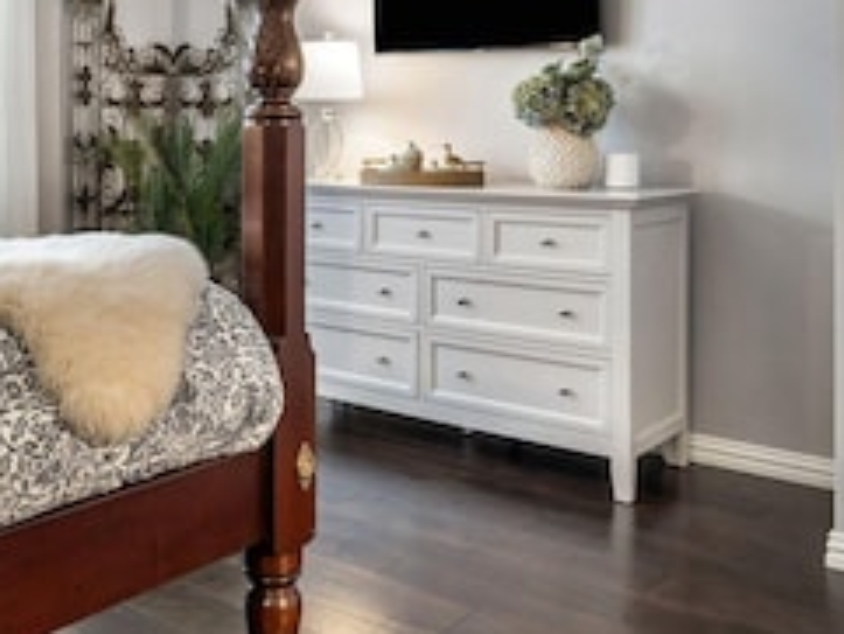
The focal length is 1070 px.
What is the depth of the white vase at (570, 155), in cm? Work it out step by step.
Edges: (529, 159), (602, 159)
Physical size ≈ 23.6 cm
Size in pixels = 602 - 529 = 73 px
Distance from the camera = focal length * physical size / size in pixels = 1070 * 23.6 / 73 = 345.9 cm
